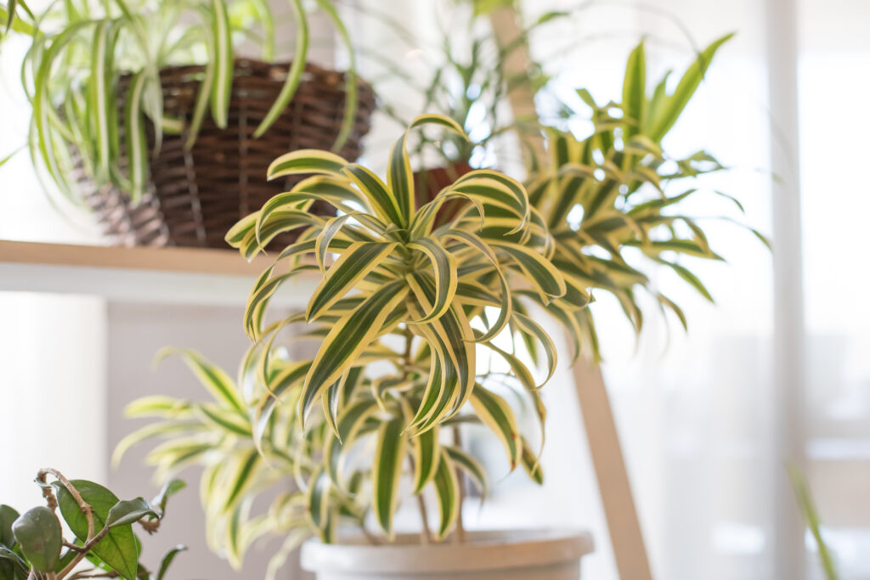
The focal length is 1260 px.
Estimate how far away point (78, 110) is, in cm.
100.5
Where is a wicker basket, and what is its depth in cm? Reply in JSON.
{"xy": [226, 155], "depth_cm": 102.0}
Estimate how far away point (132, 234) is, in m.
1.078
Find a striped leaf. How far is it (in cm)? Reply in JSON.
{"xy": [348, 341], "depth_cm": 78.5}
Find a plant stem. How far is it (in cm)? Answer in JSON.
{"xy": [462, 491], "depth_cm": 110.3}
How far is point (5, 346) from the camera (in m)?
1.302
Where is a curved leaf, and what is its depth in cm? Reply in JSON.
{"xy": [387, 472], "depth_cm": 93.4}
